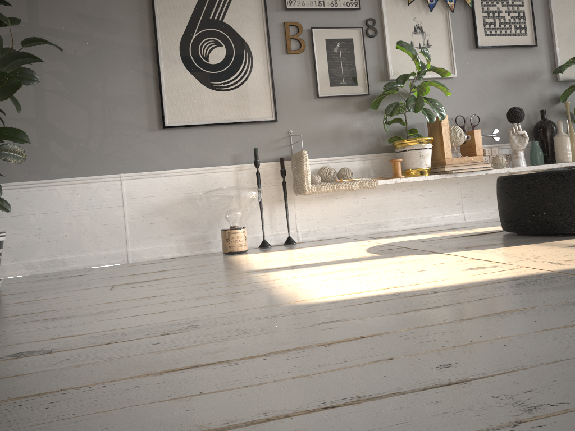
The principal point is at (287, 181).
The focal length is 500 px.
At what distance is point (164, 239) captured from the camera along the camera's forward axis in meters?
3.40

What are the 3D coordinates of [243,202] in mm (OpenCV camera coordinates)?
(-275, 133, 3102)

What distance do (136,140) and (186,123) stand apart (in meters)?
0.36

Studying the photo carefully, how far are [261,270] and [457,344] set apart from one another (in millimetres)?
1415

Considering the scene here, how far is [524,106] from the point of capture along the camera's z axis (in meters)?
4.15

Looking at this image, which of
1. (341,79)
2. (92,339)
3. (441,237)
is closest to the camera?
(92,339)

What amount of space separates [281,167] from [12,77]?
5.72 ft

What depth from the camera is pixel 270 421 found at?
0.75 meters

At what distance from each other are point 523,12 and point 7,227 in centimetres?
426

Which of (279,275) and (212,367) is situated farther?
(279,275)

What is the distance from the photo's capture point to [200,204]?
10.4 ft

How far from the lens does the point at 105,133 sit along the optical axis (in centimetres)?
335

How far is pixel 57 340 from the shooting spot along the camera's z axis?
1385 millimetres

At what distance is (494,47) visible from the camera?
13.4ft

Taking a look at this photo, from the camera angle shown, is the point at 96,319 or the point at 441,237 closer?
the point at 96,319

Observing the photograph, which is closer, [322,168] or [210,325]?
[210,325]

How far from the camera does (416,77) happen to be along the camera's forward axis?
354cm

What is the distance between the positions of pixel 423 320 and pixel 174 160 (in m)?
2.54

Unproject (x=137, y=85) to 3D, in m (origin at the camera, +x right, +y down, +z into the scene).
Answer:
(-1.03, -0.66, 3.41)

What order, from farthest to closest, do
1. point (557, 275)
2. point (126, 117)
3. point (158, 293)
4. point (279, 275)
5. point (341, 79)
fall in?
point (341, 79) > point (126, 117) > point (279, 275) > point (158, 293) > point (557, 275)

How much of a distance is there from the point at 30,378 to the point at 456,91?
12.1 ft

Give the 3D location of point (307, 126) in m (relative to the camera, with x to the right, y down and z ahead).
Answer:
(0.15, -0.41, 3.69)

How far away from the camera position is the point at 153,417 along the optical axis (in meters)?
0.80
